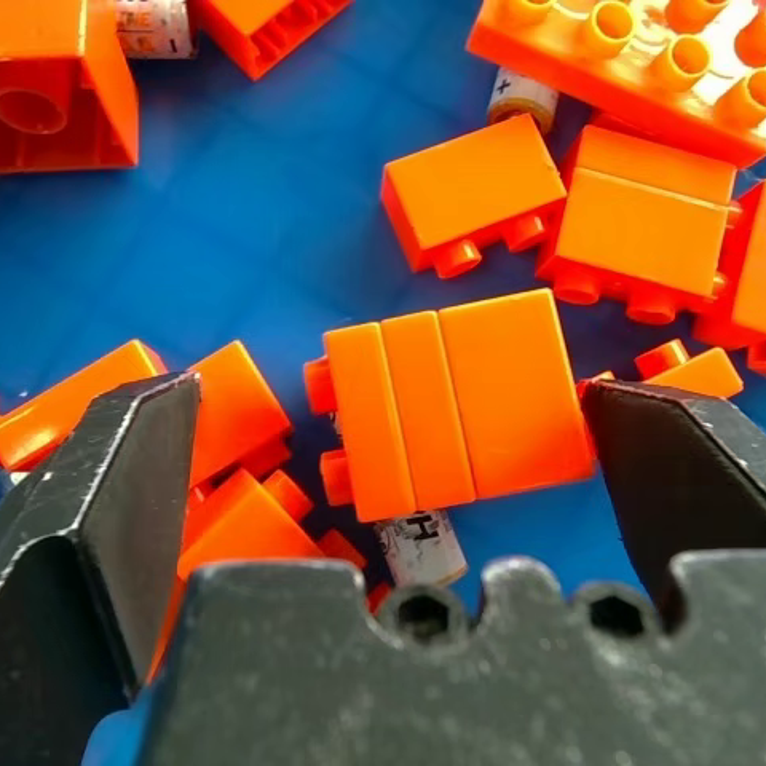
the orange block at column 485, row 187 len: 3.3 centimetres
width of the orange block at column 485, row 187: 2.1 centimetres
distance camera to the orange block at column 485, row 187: 12.0 centimetres
